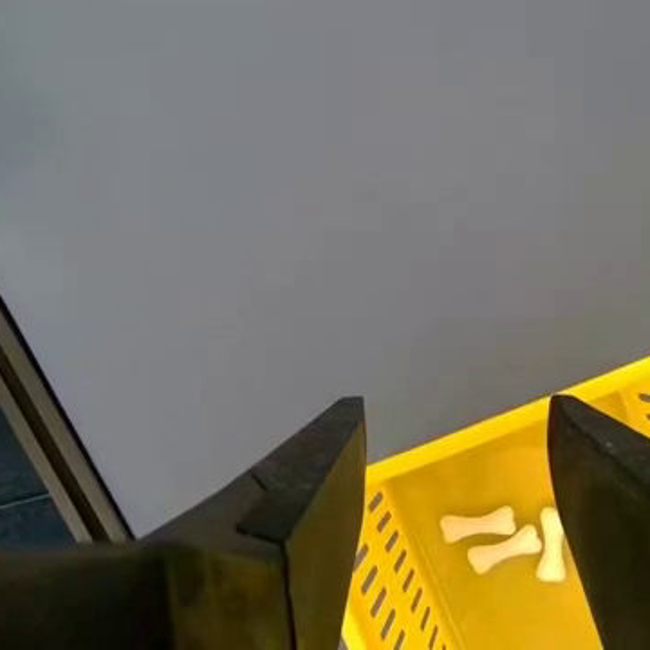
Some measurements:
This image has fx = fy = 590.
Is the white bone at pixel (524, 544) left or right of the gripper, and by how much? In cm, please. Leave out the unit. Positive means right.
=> +2.9
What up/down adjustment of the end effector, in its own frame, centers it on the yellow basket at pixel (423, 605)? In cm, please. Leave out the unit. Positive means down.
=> +10.2
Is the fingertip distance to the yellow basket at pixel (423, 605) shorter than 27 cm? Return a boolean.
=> true
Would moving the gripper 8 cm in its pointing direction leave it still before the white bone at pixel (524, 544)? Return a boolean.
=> false
